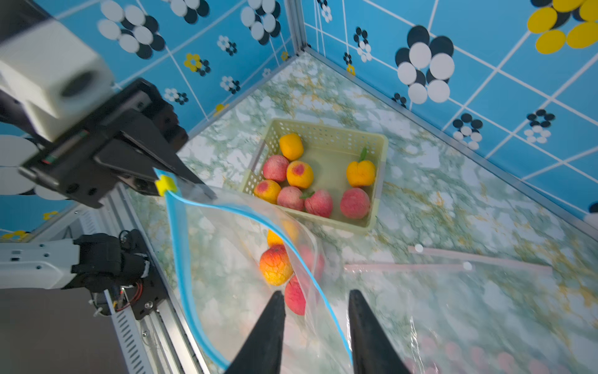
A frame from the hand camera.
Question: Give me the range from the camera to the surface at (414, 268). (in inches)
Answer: 16.9in

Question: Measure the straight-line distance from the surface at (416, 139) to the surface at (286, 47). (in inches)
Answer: 22.4in

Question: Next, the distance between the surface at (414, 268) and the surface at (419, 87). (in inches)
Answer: 16.3in

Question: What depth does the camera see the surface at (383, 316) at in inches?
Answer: 15.8in

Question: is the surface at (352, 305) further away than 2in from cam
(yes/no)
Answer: Yes

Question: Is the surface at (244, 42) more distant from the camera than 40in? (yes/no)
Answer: No

